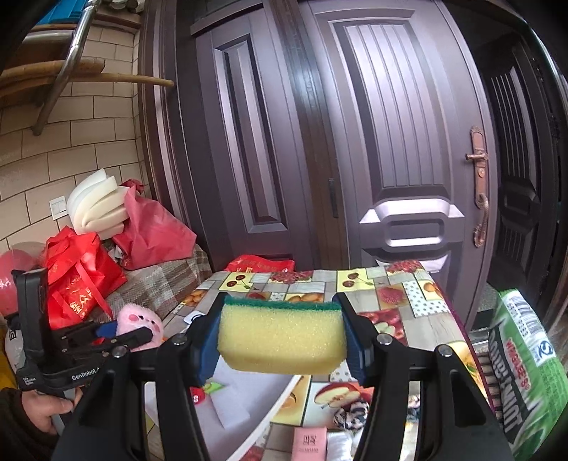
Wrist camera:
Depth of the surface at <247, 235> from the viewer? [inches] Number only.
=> 43.7
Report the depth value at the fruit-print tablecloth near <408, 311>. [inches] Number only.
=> 18.4
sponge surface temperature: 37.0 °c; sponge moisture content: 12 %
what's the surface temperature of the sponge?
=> the sponge's surface temperature is 37.0 °c.
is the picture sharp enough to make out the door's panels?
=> yep, it's clear enough to see the door's raised panels and grooves.
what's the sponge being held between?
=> the two black gripper fingers
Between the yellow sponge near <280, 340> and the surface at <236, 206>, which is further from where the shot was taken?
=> surface at <236, 206>
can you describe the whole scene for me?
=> a gripper is holding up a sponge over a table with a colorful food-print cover. behind it there's a big dark double door, with red bags and a plaid cloth off to the left by a tiled wall. a green printed bag sits on the right, and a hand is gripping a black device at the lower left.
